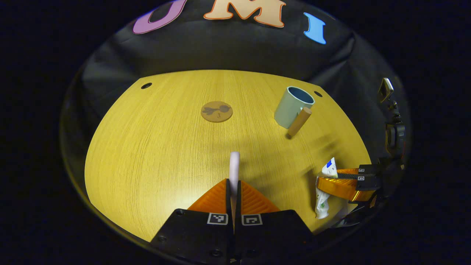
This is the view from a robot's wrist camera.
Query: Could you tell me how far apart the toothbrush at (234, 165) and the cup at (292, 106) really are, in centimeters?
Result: about 17.9 centimeters
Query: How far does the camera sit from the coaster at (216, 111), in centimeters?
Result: about 25.9 centimeters
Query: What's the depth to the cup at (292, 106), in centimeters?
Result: about 21.5 centimeters
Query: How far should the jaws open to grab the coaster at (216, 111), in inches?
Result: about 2.8 inches
